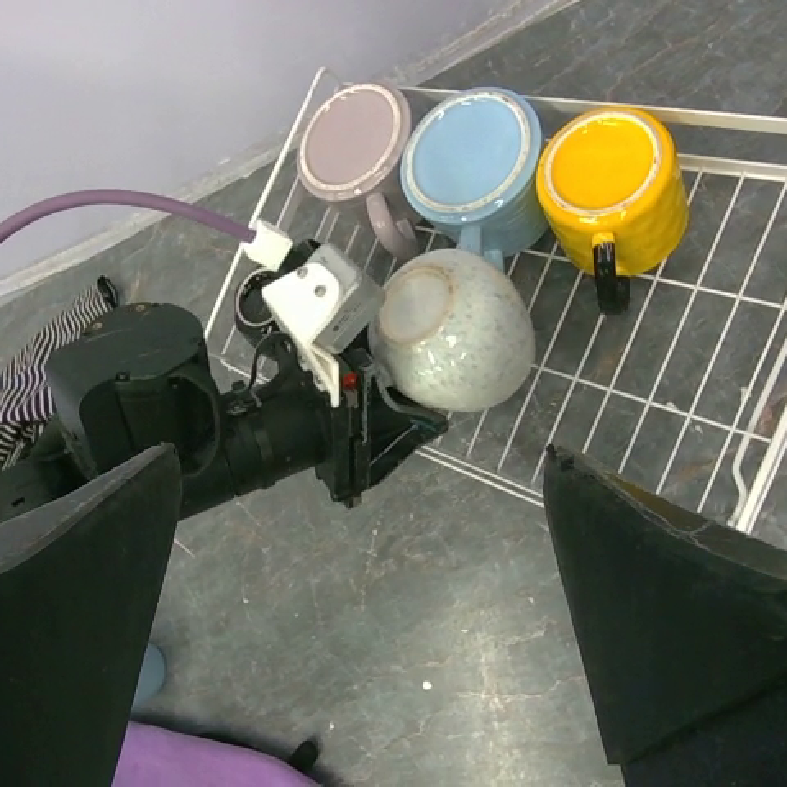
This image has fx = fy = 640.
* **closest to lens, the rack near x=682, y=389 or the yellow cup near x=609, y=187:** the yellow cup
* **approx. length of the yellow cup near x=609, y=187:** 116 millimeters
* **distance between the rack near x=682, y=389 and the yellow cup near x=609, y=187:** 168 millimeters
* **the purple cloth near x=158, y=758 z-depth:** 580 millimeters
